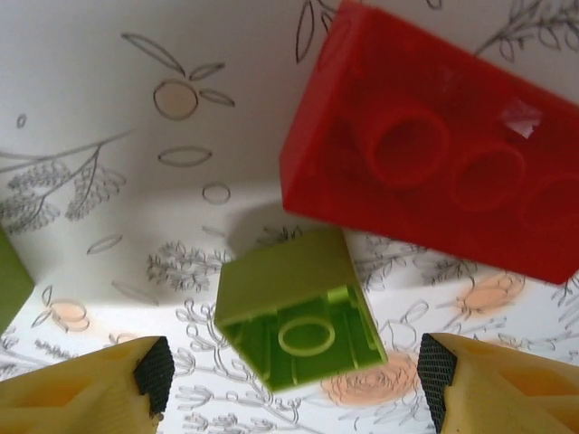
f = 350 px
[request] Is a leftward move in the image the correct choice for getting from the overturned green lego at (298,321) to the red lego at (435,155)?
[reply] no
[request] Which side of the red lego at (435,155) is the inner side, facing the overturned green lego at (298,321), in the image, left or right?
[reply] left
